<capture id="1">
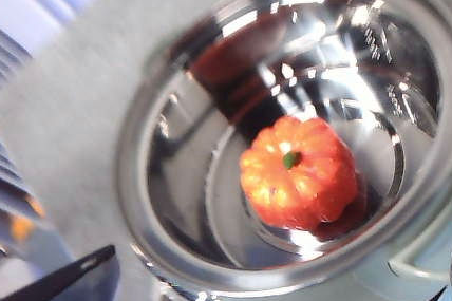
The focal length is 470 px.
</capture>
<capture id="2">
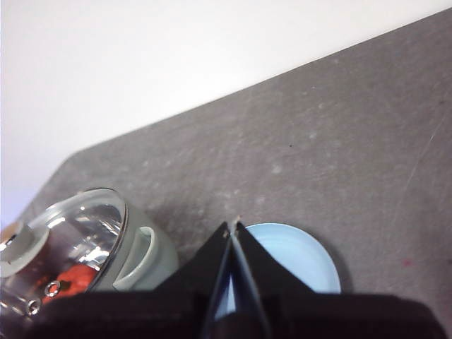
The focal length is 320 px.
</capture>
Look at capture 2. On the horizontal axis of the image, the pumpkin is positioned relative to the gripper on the left.
